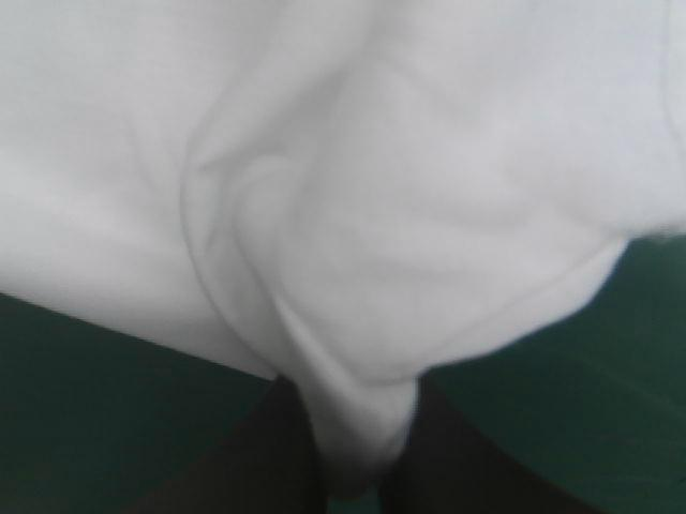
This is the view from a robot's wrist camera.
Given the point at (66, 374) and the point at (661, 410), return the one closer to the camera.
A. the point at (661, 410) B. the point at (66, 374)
A.
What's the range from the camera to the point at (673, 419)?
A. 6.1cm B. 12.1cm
B.
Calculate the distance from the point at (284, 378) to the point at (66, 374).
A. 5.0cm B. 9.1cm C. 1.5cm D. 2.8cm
B.
